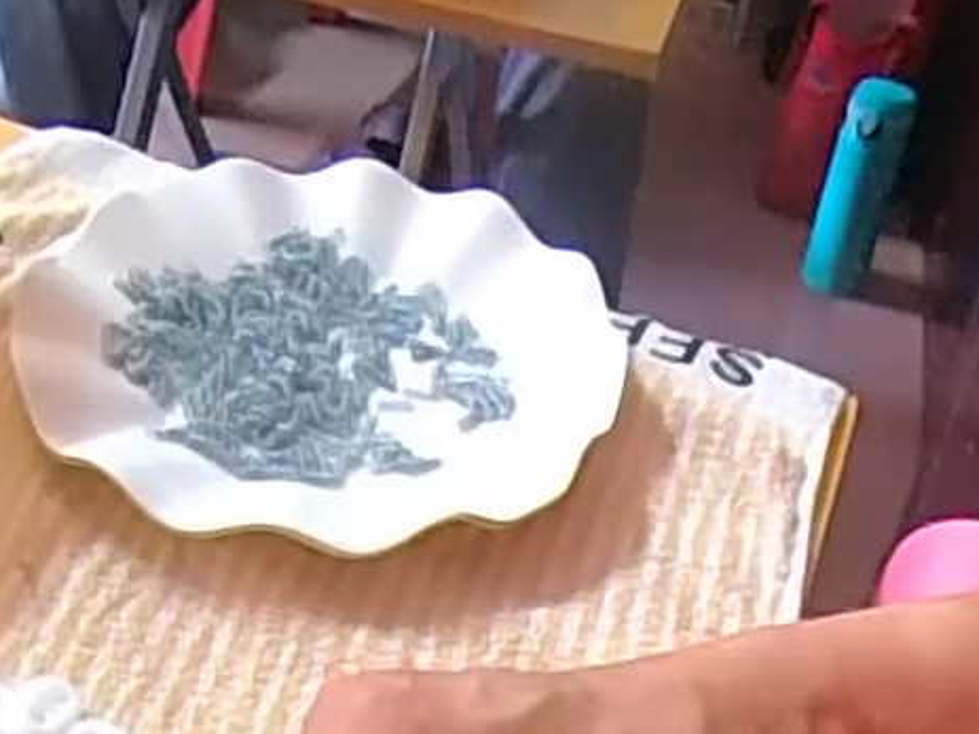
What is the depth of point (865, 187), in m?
1.45
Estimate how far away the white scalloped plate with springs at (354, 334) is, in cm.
46.9
